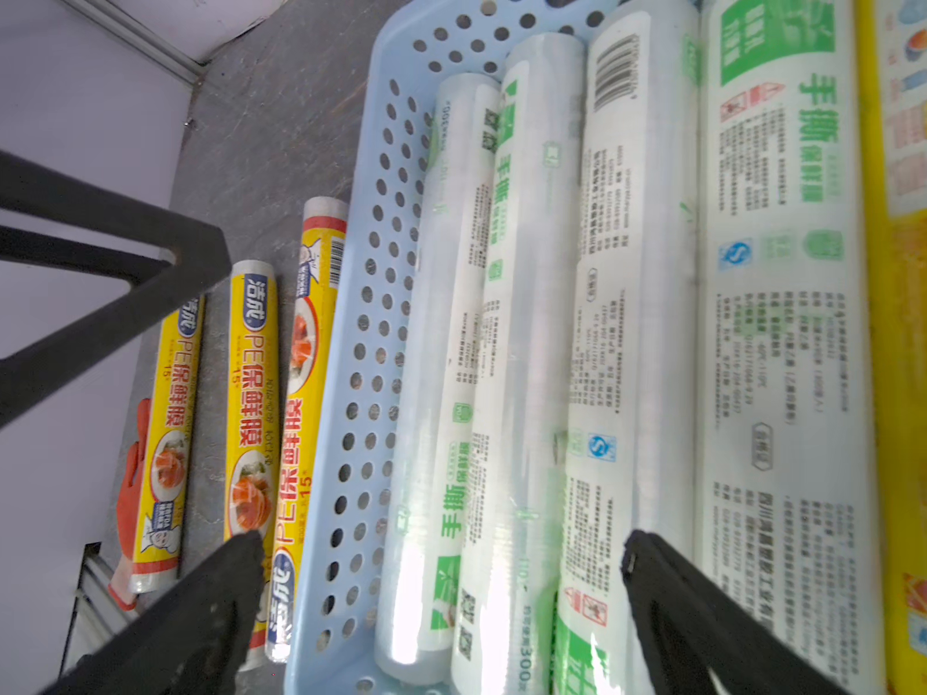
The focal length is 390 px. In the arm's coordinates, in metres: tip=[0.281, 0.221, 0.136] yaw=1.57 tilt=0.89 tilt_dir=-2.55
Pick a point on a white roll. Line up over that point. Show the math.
White roll: at (516, 476)
Where the gripper would land: (558, 512)
Gap right in the picture ≈ -0.016 m
Gap up in the picture ≈ 0.013 m
Picture right, in the arm's axes = (cos(yaw), sin(yaw)) = (cos(1.57), sin(1.57)) = (0.001, 1.000)
Picture up, in the arm's axes = (-sin(yaw), cos(yaw)) = (-1.000, 0.001)
Move = gap right * picture right + gap up * picture up = -0.016 * (0.001, 1.000) + 0.013 * (-1.000, 0.001) = (-0.013, -0.016) m
Goal = tip + move = (0.281, 0.221) + (-0.013, -0.016) = (0.268, 0.205) m
Distance to move = sqrt((-0.013)^2 + (-0.016)^2) = 0.021 m
Lined up before the move (within 0.02 m)? 0.021 >= 0.02, so no
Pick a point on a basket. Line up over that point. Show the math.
Basket: at (439, 39)
Where the gripper would land: (558, 512)
Gap right in the picture ≈ -0.043 m
Gap up in the picture ≈ 0.232 m
Picture right, in the arm's axes = (cos(yaw), sin(yaw)) = (cos(1.57), sin(1.57)) = (0.001, 1.000)
Picture up, in the arm's axes = (-sin(yaw), cos(yaw)) = (-1.000, 0.001)
Move = gap right * picture right + gap up * picture up = -0.043 * (0.001, 1.000) + 0.232 * (-1.000, 0.001) = (-0.232, -0.043) m
Goal = tip + move = (0.281, 0.221) + (-0.232, -0.043) = (0.049, 0.178) m
Distance to move = sqrt((-0.232)^2 + (-0.043)^2) = 0.236 m
Lined up before the move (within 0.02 m)? 0.236 >= 0.02, so no
